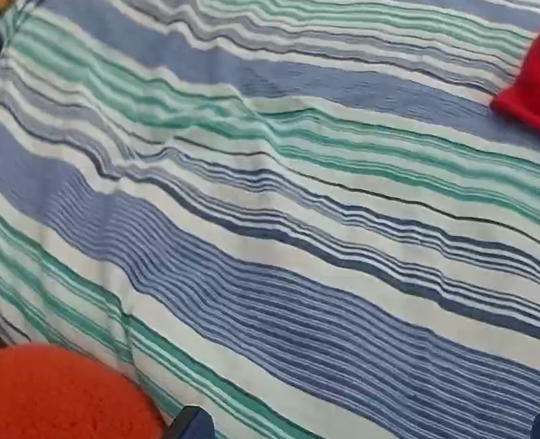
Query: Can you tell me which is farther away, point (379, 70) or point (95, 54)?
Result: point (95, 54)
Query: Can you tell me which is farther away, point (305, 84) or point (77, 46)?
Result: point (77, 46)
Query: Can you tell me which is farther away, point (62, 380) or point (457, 63)?
Result: point (457, 63)
Query: depth from camera for point (316, 64)
Result: 35.1 cm
Query: Point (316, 64) is how far from point (379, 70)?
Result: 5.8 cm
